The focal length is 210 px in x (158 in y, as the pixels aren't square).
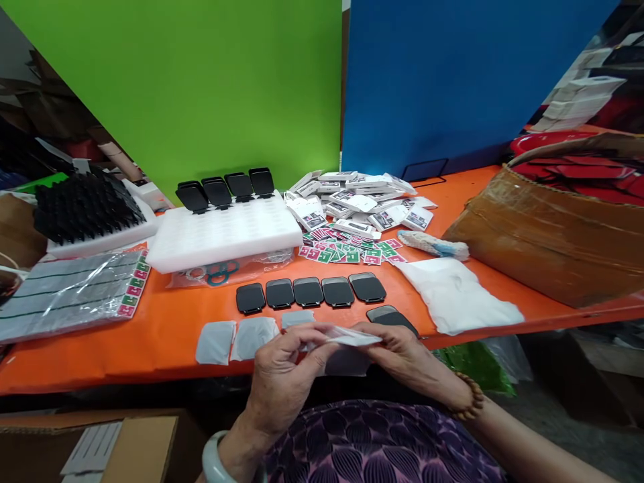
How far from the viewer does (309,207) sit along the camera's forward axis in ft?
1.88

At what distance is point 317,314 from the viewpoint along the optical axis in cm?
41.2

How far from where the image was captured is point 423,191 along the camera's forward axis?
3.223 ft

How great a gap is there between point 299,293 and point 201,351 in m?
0.22

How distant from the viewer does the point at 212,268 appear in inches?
20.13

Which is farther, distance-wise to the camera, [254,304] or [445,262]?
[445,262]

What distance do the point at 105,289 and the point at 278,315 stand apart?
0.41 metres

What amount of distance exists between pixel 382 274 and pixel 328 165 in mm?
454

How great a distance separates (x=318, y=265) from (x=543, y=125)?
4.527 feet

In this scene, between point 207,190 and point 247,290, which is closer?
point 247,290

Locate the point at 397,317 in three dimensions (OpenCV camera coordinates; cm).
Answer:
(13.3, 18.2, 40.7)

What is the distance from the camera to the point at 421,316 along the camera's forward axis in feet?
1.35

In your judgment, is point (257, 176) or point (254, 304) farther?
point (257, 176)

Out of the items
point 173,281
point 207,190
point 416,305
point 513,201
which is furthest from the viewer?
point 207,190

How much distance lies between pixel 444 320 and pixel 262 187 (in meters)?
0.57

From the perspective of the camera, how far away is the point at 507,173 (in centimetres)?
38.1

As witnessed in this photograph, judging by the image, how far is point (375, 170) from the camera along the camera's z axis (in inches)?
28.47

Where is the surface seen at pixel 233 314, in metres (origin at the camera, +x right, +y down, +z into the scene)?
(-0.182, 0.198, 0.411)

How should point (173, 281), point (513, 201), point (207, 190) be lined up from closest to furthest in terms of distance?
point (513, 201)
point (173, 281)
point (207, 190)

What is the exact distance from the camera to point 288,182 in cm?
67.1

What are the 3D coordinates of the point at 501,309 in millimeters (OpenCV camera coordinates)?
(296, 152, 402)

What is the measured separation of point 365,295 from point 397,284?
78 millimetres

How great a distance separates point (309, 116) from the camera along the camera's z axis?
1.838ft
